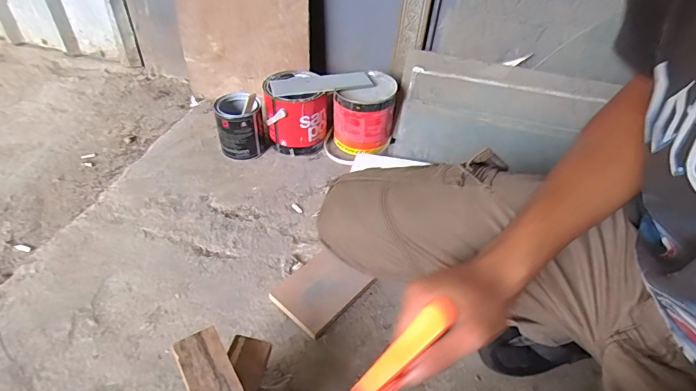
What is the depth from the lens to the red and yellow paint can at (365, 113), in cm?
98.2
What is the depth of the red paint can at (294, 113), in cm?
97.6
